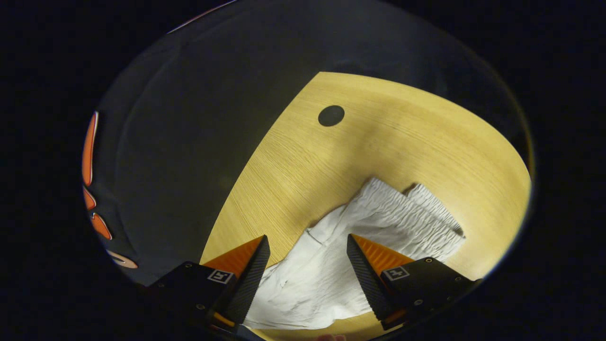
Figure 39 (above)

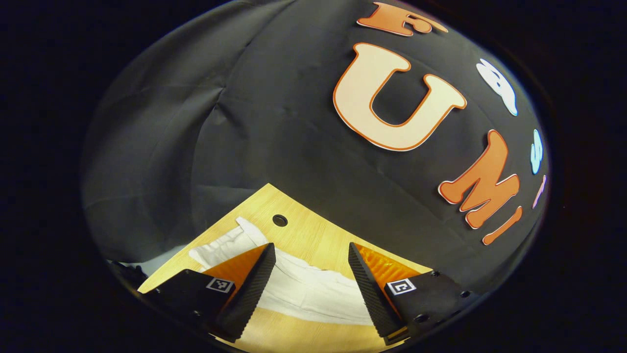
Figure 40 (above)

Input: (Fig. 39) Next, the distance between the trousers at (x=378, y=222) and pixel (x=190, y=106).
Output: 33.8 cm
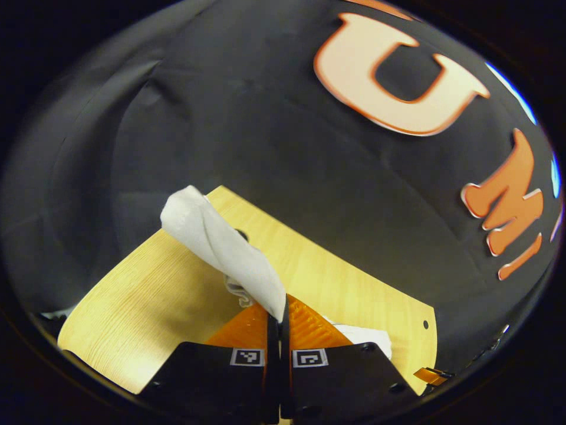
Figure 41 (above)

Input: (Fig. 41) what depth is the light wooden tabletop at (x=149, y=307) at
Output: 22.5 cm
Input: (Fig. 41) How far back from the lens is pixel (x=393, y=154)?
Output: 33.0 cm
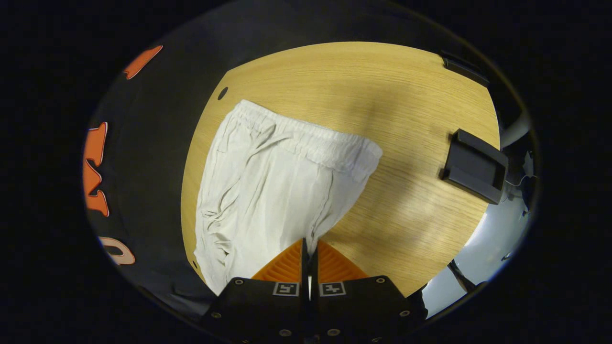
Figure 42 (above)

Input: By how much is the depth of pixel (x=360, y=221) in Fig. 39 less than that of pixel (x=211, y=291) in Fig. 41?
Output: 13.3 cm
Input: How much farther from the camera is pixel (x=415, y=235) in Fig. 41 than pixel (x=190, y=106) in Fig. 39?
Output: 26.6 cm
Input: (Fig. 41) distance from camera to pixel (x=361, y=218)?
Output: 46.8 cm
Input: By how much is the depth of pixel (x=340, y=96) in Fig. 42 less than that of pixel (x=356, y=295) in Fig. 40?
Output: 21.2 cm
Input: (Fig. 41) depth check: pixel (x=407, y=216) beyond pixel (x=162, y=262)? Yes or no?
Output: Yes
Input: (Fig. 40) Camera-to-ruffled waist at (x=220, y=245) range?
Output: 35.7 cm
